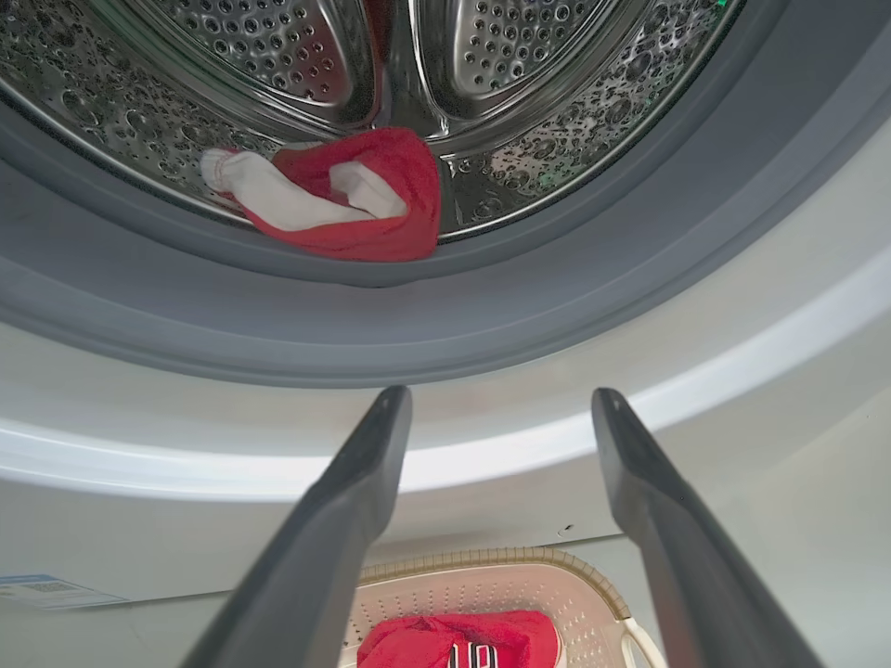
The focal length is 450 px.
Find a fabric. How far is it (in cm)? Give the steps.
Pixel: (503, 638)
Opposite edges: (366, 639), (559, 639)
Size in the image = 559 - 366 = 193 px
Real size: about 14.6 cm
Depth = focal length * real size / size in the image = 450 * 14.6 / 193 = 34.0 cm
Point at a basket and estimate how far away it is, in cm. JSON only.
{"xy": [528, 578], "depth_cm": 32.6}
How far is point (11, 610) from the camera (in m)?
0.34
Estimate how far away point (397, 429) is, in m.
0.09
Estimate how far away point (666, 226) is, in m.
0.16
